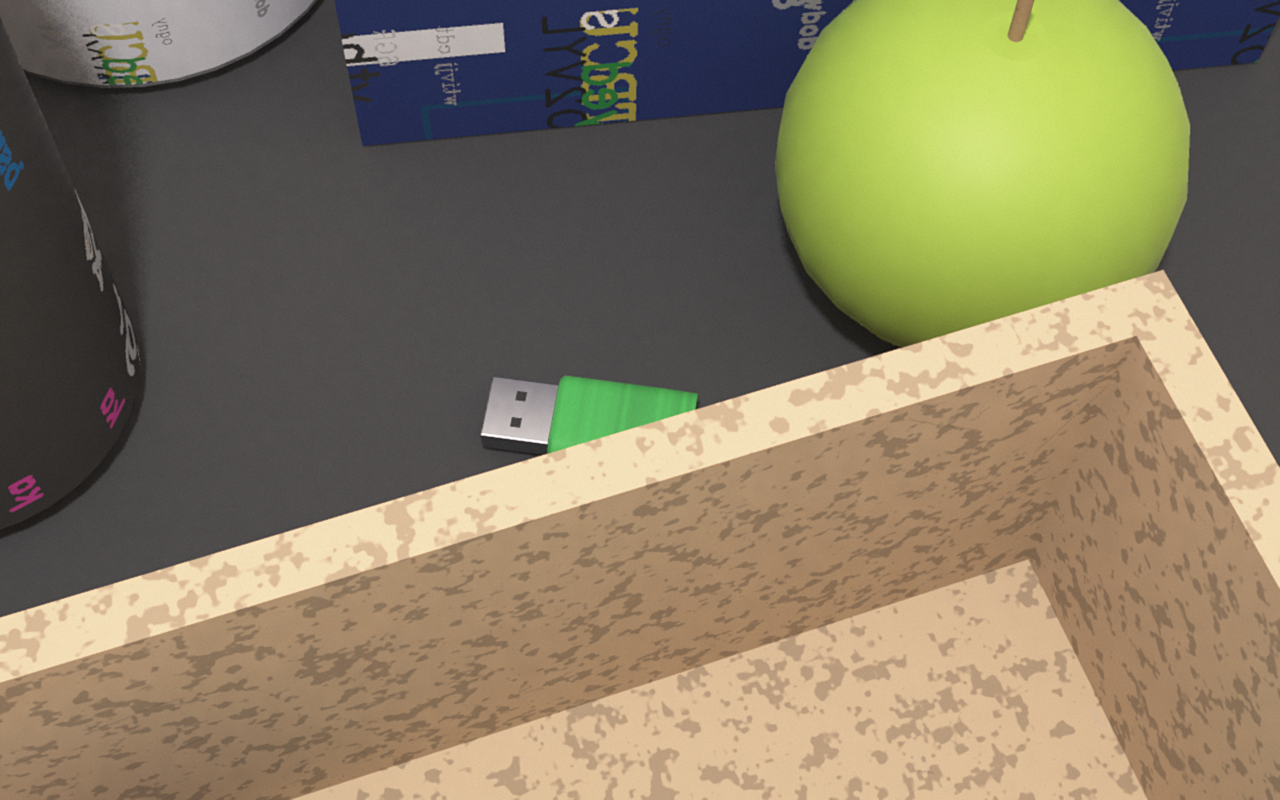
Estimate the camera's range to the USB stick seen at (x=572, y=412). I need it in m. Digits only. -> 0.312
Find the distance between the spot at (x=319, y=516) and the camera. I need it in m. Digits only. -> 0.310
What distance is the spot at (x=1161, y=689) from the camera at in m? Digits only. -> 0.267
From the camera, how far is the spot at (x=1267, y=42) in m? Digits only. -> 0.366
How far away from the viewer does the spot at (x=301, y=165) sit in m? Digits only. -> 0.347
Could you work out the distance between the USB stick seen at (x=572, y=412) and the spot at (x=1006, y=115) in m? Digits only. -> 0.089
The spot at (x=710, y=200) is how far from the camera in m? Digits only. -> 0.344
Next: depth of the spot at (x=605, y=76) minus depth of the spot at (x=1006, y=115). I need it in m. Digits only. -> 0.063
